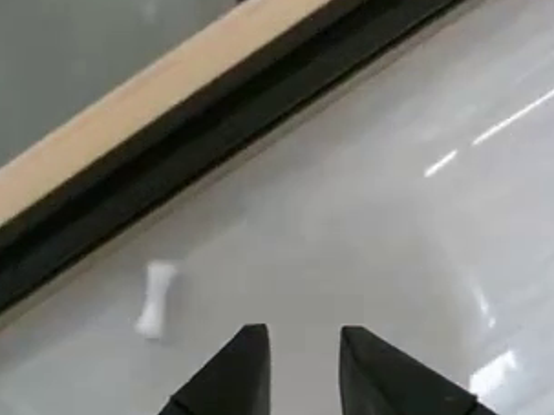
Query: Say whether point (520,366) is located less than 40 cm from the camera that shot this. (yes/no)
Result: yes
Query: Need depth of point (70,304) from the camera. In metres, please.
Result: 0.198 m
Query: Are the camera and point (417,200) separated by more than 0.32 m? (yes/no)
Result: no
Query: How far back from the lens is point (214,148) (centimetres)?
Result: 19.4 cm
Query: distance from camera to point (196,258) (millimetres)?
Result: 199 mm
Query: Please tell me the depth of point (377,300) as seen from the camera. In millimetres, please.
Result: 195 mm
